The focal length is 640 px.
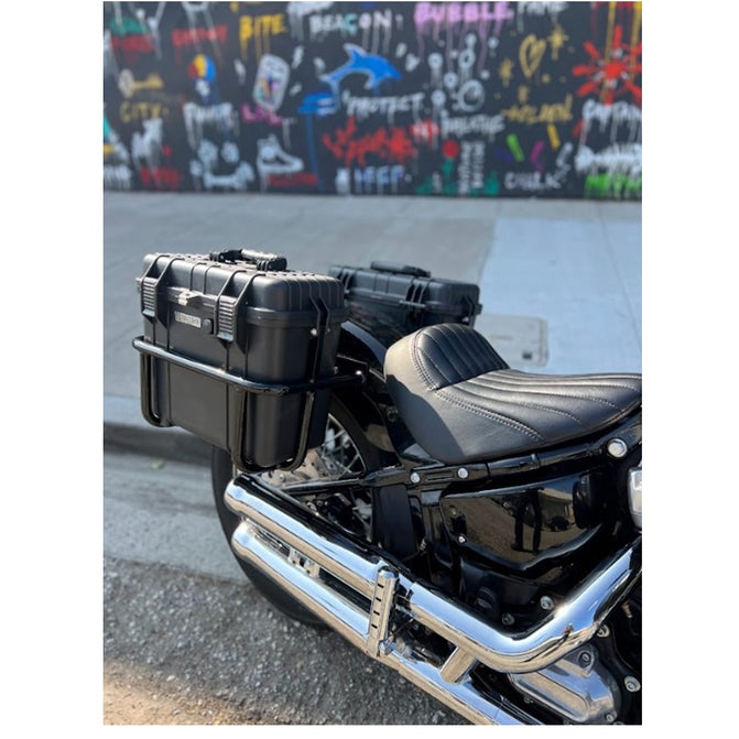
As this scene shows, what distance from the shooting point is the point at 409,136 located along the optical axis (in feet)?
28.5

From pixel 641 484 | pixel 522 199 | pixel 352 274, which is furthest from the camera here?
pixel 522 199

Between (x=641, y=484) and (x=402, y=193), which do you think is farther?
(x=402, y=193)

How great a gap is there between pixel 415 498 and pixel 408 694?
26.2 inches

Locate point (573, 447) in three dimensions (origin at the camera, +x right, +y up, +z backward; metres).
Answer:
(0.46, -0.18, -1.46)

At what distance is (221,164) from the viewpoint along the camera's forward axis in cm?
955

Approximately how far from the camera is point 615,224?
7131 mm

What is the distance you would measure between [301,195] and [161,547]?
741 centimetres

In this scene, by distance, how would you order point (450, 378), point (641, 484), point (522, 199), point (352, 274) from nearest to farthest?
point (641, 484) < point (450, 378) < point (352, 274) < point (522, 199)

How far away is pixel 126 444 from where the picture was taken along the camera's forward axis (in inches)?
134

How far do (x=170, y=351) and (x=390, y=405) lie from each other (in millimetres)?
624

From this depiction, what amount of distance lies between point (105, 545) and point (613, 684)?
2.02 metres

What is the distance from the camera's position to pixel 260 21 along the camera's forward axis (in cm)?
863

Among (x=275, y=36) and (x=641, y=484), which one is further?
(x=275, y=36)

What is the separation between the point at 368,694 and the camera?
1.93 m

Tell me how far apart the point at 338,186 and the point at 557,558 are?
8.27 metres

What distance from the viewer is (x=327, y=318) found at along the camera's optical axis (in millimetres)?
1564

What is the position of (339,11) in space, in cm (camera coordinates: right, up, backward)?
(-38, 462, -829)

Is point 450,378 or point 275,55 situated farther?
point 275,55

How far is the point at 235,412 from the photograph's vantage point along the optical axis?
63.0 inches

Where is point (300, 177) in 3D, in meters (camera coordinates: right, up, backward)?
(-1.00, 2.77, -9.26)

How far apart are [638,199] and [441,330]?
757 centimetres

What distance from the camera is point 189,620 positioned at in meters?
2.25
